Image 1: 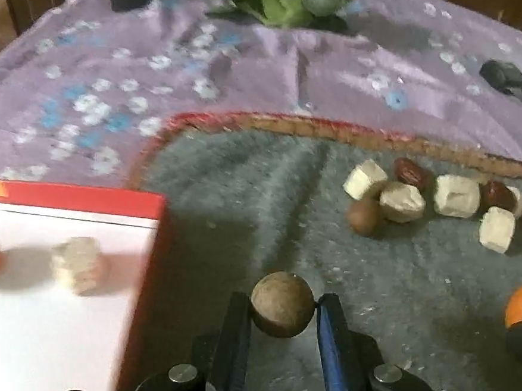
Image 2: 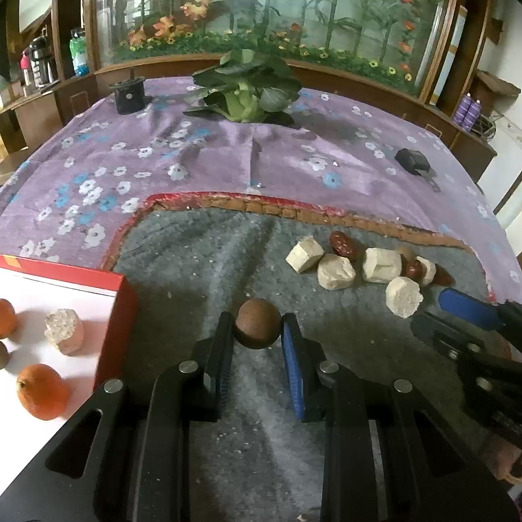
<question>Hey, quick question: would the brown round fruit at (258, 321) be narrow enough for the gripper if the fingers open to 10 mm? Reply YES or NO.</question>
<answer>NO</answer>
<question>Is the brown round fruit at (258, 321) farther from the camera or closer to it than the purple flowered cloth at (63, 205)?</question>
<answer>closer</answer>
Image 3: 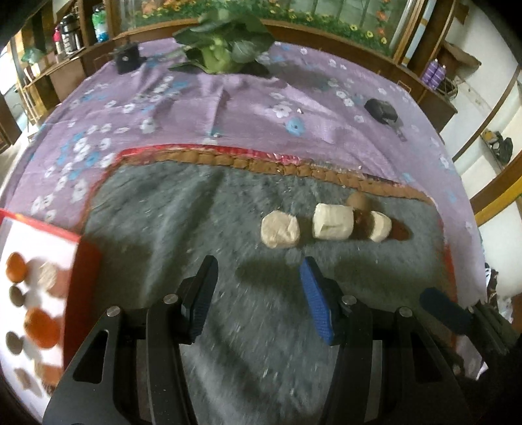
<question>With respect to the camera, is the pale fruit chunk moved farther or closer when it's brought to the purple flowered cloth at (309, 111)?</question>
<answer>farther</answer>
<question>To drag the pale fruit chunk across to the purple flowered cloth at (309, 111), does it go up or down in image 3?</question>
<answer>up</answer>
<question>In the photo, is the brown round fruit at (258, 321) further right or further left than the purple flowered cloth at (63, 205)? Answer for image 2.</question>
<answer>right</answer>
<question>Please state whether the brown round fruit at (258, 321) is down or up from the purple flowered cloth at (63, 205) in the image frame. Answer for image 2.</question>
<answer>down</answer>
